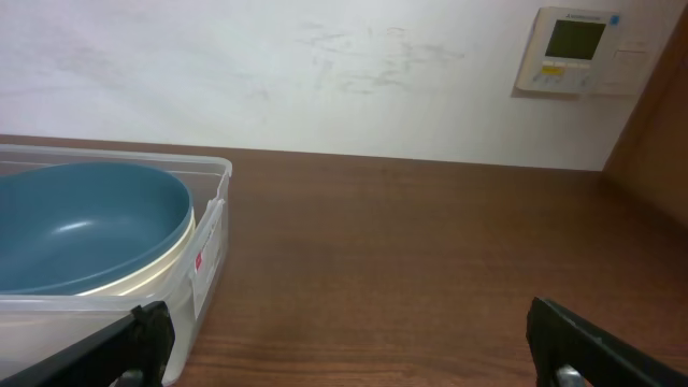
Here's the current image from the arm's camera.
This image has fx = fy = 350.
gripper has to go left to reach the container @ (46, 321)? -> Yes
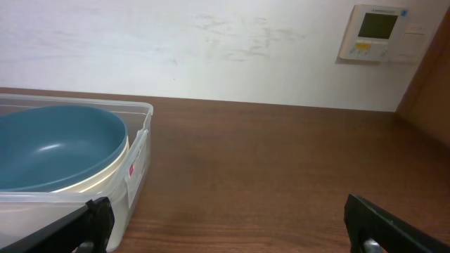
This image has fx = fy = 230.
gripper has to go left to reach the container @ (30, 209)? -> Yes
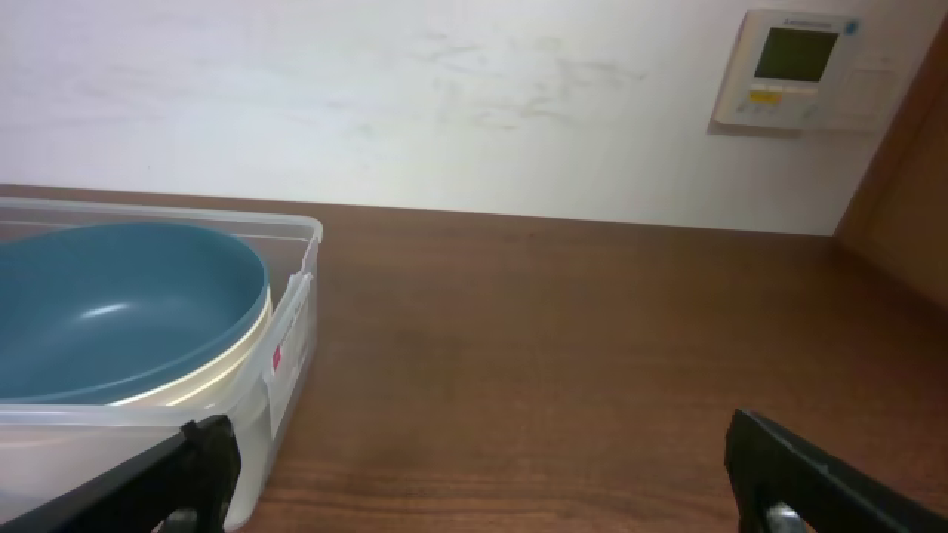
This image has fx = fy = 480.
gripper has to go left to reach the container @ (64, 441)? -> Yes
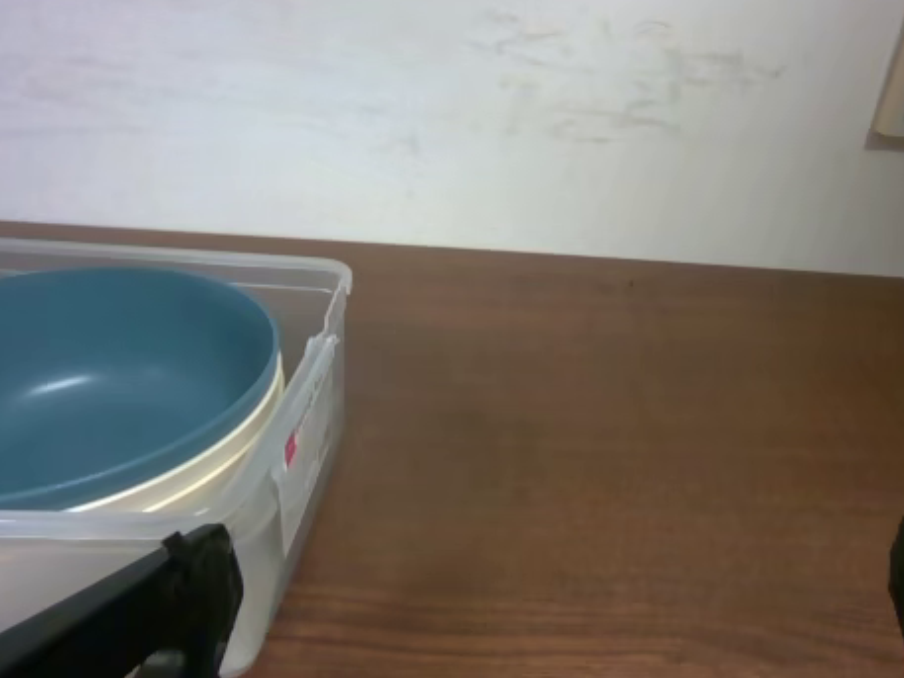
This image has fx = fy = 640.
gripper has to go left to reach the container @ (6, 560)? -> Yes
